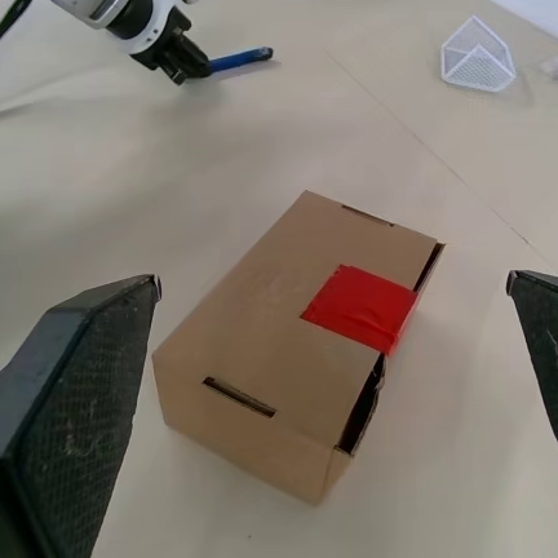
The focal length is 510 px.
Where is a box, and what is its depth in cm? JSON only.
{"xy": [269, 373], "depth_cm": 21.4}
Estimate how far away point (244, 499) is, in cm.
22.8
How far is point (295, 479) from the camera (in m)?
0.219
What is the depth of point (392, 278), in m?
0.263
